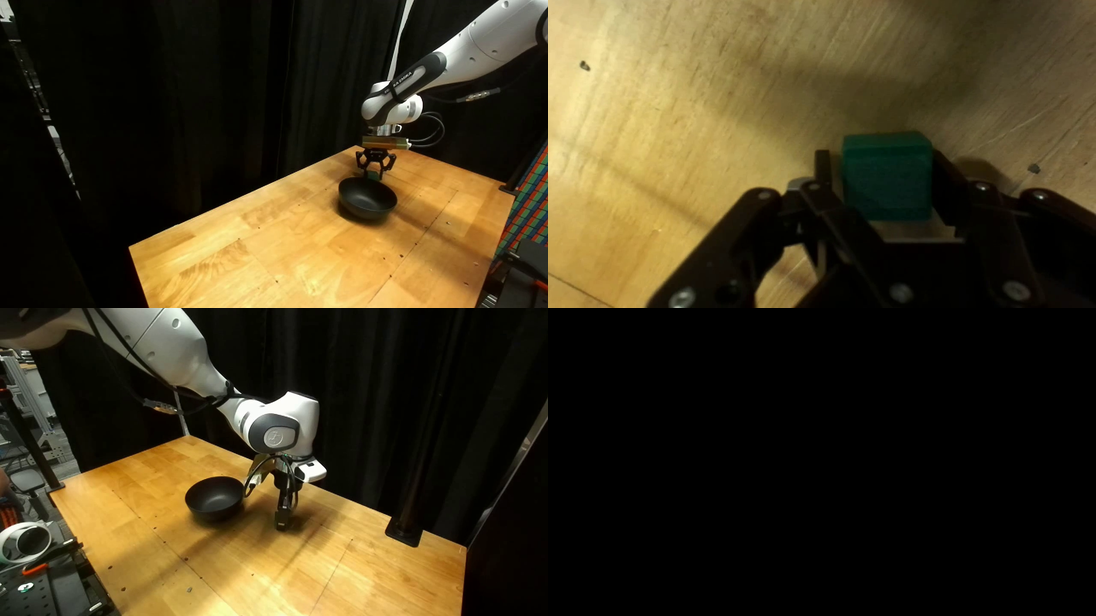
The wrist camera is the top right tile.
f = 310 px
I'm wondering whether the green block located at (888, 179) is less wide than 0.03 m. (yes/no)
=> No
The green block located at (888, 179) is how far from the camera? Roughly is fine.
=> 15 cm
